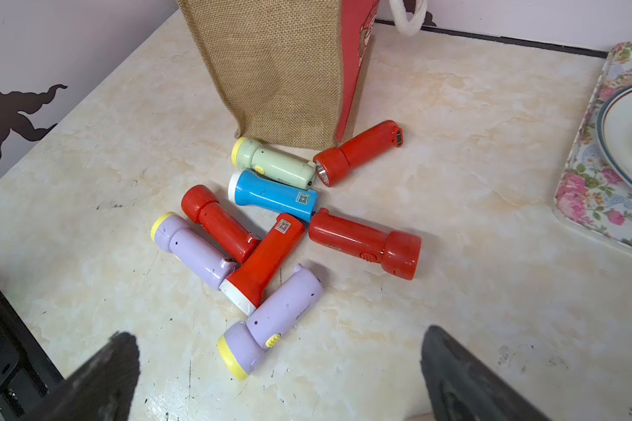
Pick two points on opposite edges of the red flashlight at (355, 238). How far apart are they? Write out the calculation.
True span ≈ 12.1 cm
Edge pixels: (310, 223), (418, 260)
Apparent span = √((418 - 310)² + (260 - 223)²) = 114 px
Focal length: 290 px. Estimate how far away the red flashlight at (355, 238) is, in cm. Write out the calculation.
Depth = focal length × true span / apparent span = 290 × 12.1 / 114 = 30.8 cm
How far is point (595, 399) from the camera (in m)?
0.25
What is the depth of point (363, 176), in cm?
40.5
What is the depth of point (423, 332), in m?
0.30
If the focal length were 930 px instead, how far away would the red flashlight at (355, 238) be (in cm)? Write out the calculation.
Depth = focal length × true span / apparent span = 930 × 12.1 / 114 = 98.7 cm
